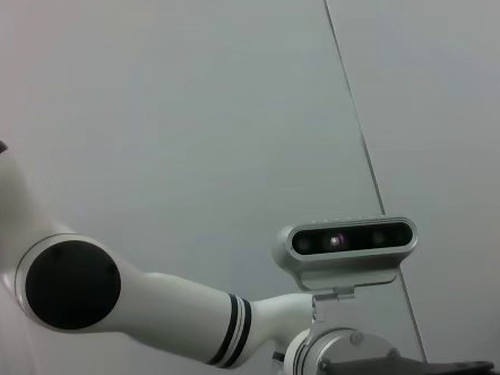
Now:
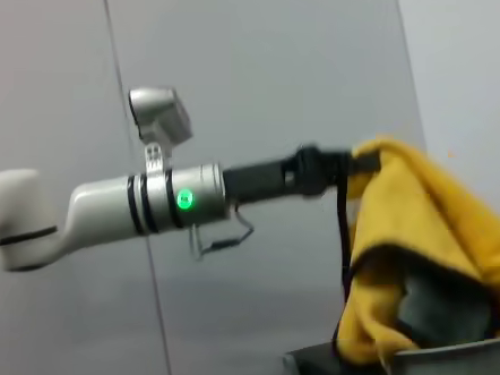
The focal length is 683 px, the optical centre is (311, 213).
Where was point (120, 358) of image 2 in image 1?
[363, 307]
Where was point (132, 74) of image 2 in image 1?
[344, 13]
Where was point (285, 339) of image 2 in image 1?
out of view
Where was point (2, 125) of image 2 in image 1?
[228, 88]
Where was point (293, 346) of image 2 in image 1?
out of view
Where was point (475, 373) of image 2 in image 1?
out of view
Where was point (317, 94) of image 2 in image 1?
out of view
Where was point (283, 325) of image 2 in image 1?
out of view
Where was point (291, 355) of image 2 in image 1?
out of view
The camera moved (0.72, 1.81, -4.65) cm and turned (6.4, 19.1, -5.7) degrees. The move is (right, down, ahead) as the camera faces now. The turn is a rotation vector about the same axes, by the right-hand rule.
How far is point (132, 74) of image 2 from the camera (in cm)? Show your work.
Match in image 1: (344, 13)
Lens distortion: small
With the camera's turn undone = (344, 13) rotated by (-6.4, -19.1, 5.7) degrees = (130, 81)
Parallax in y = 81 - 74 = 7 px, too small to triangulate
Estimated depth ~ 79.3 cm
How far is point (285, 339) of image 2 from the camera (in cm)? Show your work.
Match in image 1: out of view, so can't triangulate
Estimated depth ~ 80.0 cm
